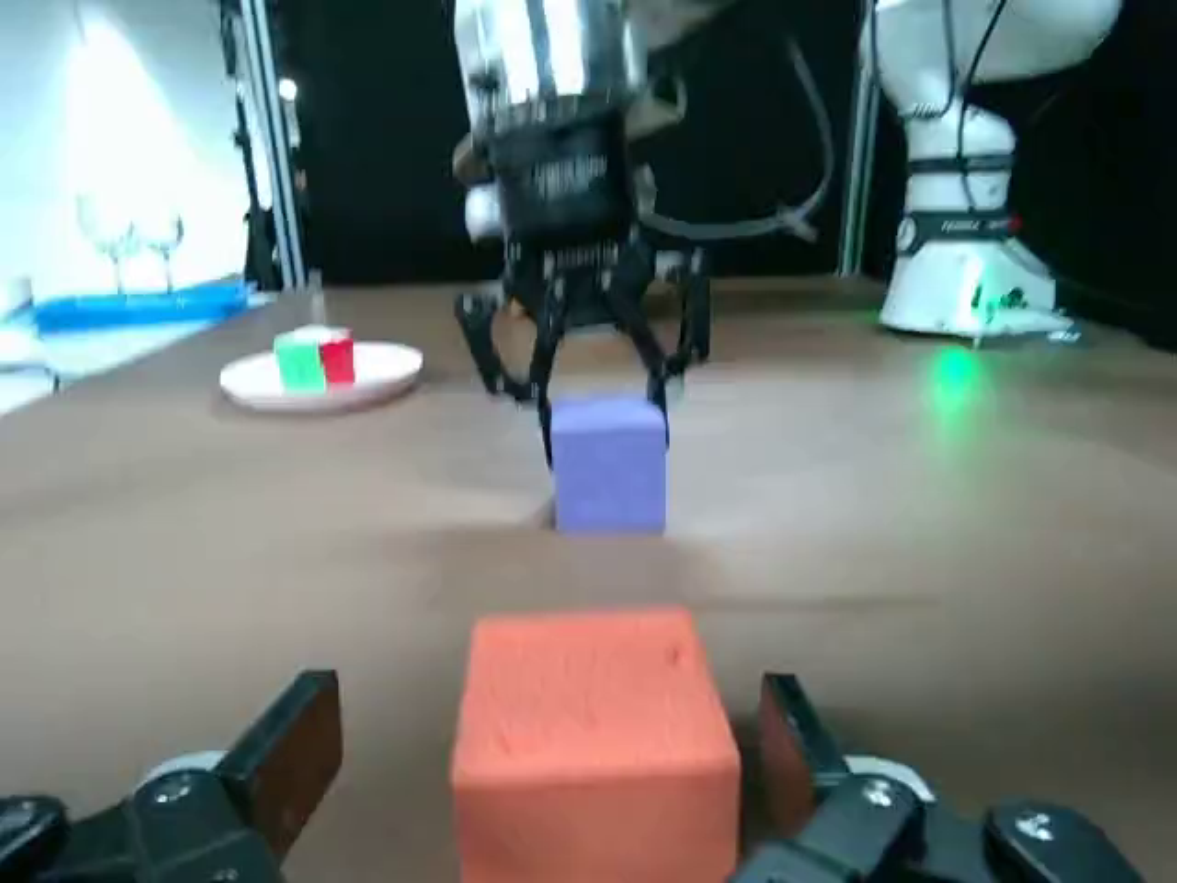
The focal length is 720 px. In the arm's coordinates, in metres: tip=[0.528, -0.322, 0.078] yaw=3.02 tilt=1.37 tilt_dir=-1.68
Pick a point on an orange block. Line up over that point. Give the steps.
Orange block: pixel (598, 738)
Going straight down, the gripper lands at: (557, 728)
Offset right in the image ≈ 0.009 m
Offset up in the image ≈ -0.003 m
Image right, in the arm's axes = (cos(yaw), sin(yaw)) = (cos(3.02), sin(3.02)) = (-0.993, 0.121)
Image up, in the arm's axes = (-sin(yaw), cos(yaw)) = (-0.121, -0.993)
Move = offset right · image right + offset up · image up = 0.009 · (-0.993, 0.121) + (-0.003) · (-0.121, -0.993) = (-0.009, 0.004) m
New position = tip + move = (0.528, -0.322) + (-0.009, 0.004) = (0.519, -0.318) m
Distance to move = √((-0.009)² + 0.004²) = 0.010 m
Lined up before the move (within 0.02 m)? 0.010 < 0.02, so yes
